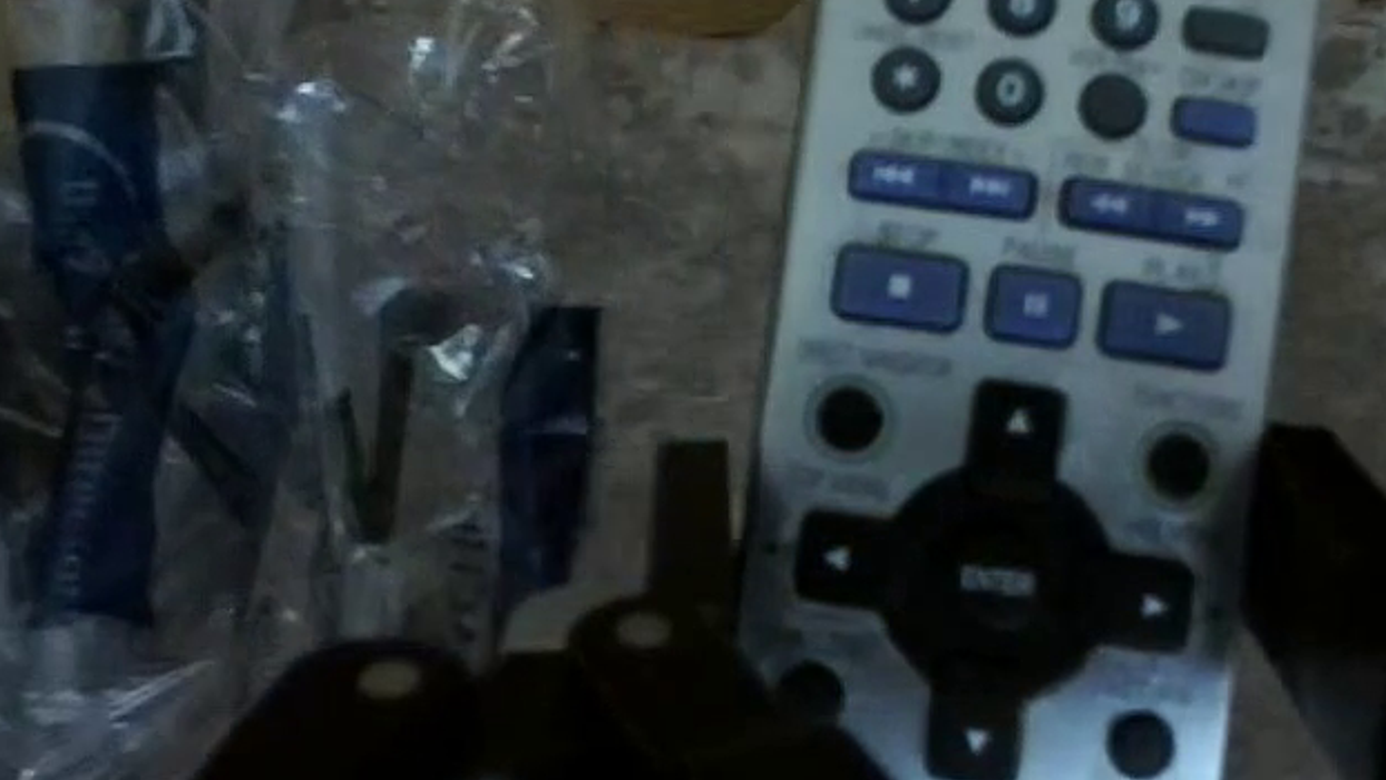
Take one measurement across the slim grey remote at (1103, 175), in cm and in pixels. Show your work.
True span ≈ 4.9 cm
Edge pixels: (800, 135), (1293, 201)
Span in the image = √((1293 - 800)² + (201 - 135)²) = 497 px
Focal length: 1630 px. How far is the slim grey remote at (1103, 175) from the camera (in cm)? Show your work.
Depth = focal length · true span / span in the image = 1630 · 4.9 / 497 = 16.1 cm
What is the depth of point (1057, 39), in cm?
16.4
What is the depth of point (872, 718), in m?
0.160
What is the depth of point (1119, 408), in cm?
16.0
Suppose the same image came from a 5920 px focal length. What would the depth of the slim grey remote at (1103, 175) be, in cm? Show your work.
Depth = focal length · true span / span in the image = 5920 · 4.9 / 497 = 58.4 cm
